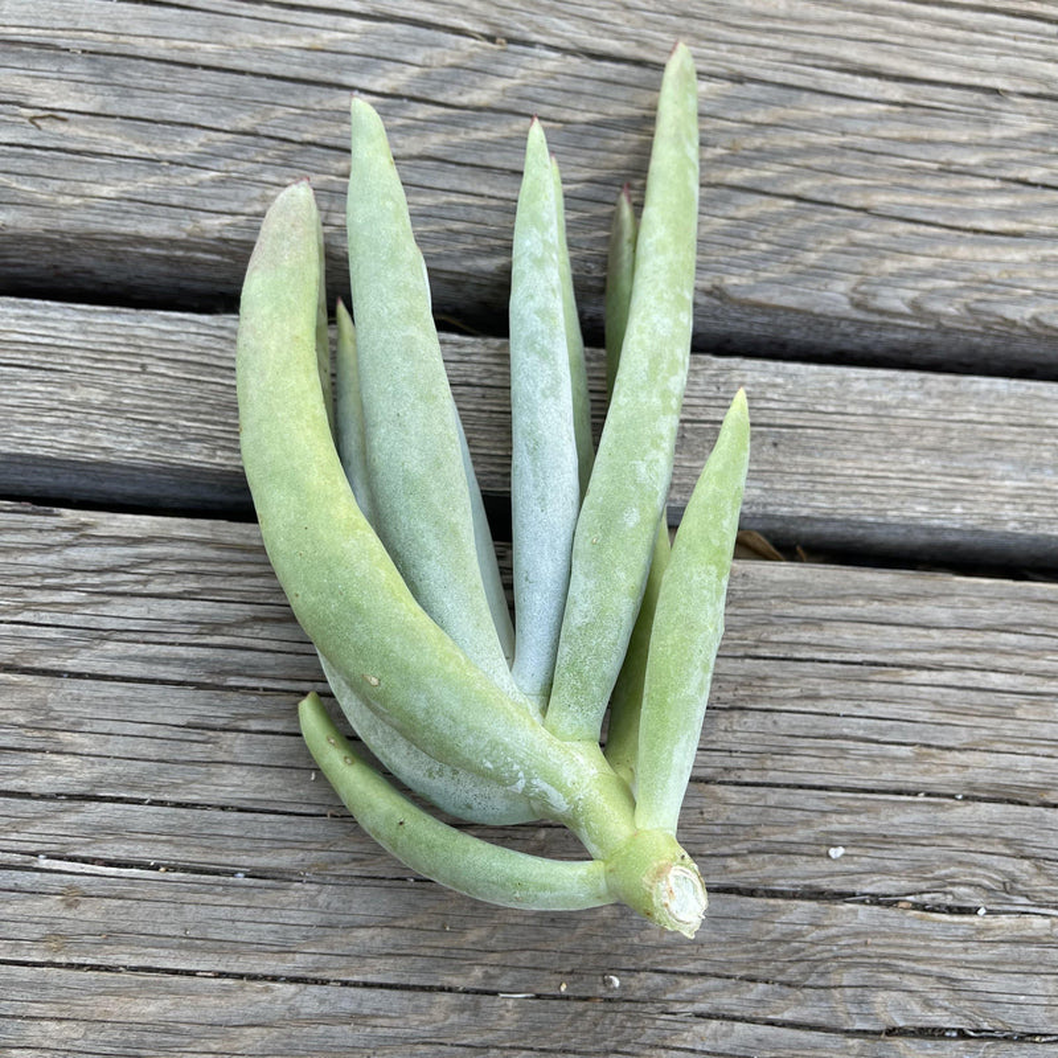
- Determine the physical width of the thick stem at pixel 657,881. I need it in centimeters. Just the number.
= 1.2
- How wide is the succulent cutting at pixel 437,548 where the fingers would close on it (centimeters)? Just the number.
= 8.0
